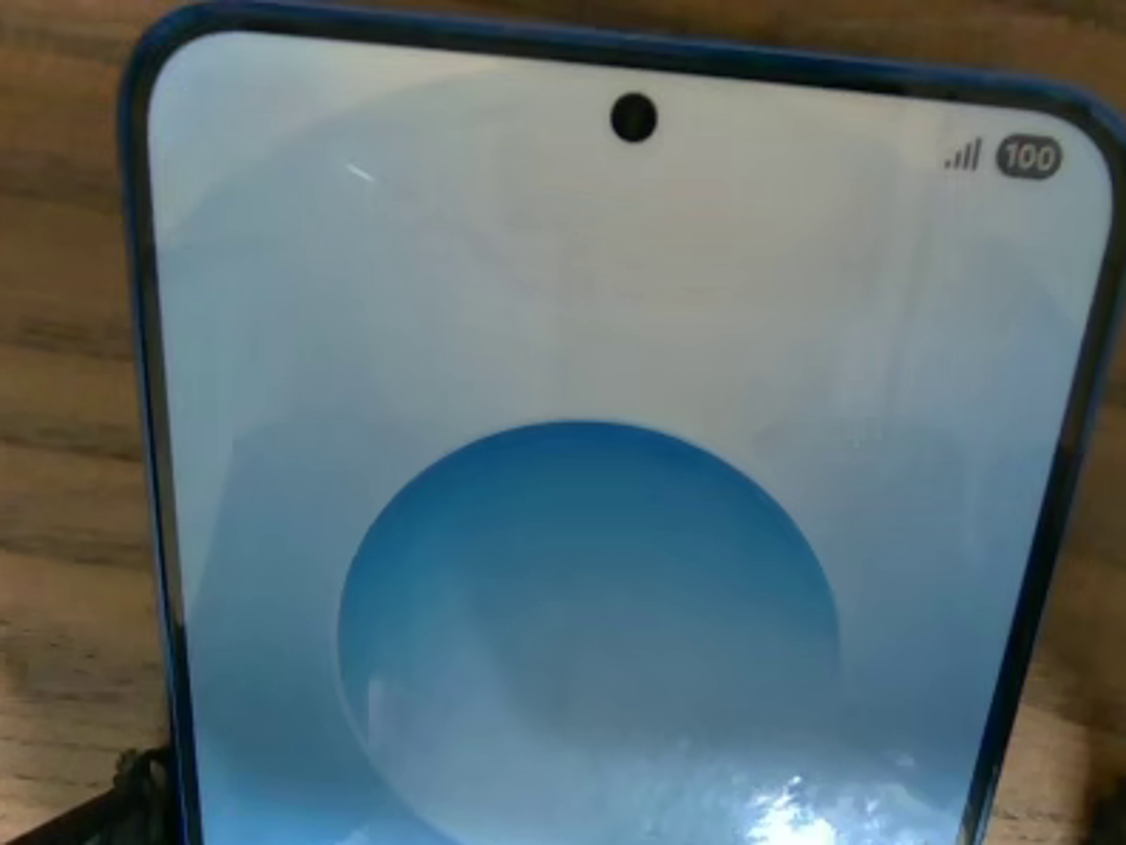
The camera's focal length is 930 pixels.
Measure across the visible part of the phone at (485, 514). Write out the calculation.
Physical size: about 7.8 cm
Edge pixels: (155, 509), (1062, 525)
Apparent size = sqrt((1062 - 155)^2 + (525 - 509)^2) = 907 px
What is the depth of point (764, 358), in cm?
7.3
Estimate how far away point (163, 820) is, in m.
0.091
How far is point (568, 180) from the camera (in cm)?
6.9
